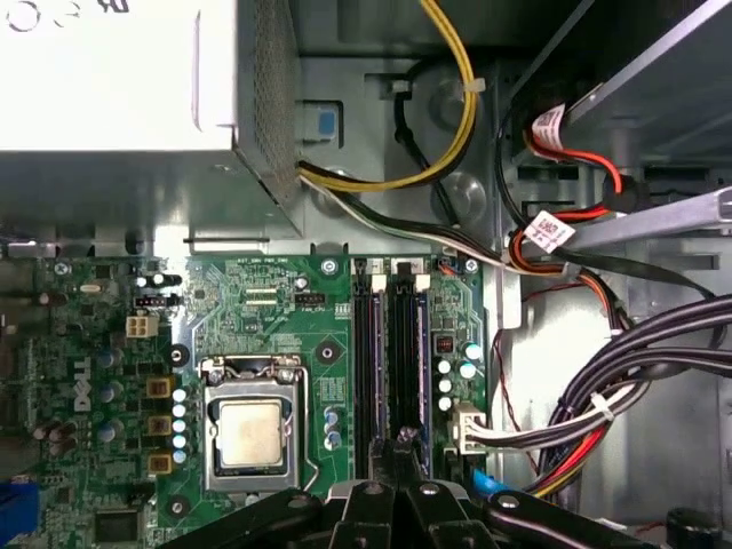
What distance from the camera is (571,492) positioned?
0.588ft

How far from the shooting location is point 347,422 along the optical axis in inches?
8.97

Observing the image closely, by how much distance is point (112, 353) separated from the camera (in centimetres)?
22.2

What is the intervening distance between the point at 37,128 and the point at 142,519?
0.204 m

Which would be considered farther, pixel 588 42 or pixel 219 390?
pixel 219 390

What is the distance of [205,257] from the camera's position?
0.227 metres

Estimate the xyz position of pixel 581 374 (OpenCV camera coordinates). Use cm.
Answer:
(9.0, 3.9, 18.8)

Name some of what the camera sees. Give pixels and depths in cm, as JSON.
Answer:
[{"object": "green motherboard", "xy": [287, 310], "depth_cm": 22.8}, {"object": "processor socket", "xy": [249, 435], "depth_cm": 22.0}, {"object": "grey power supply", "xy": [116, 103], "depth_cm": 8.7}]

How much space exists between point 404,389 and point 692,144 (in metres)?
0.176

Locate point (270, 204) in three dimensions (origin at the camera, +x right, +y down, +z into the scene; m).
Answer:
(-0.030, -0.024, 0.145)

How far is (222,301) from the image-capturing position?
0.227 m

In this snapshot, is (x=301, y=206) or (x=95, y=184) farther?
(x=301, y=206)

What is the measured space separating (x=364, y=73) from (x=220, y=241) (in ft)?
0.390

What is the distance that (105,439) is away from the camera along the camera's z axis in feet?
0.705

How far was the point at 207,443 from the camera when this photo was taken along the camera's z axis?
218mm

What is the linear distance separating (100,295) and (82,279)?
12 millimetres

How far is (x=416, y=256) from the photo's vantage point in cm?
23.2
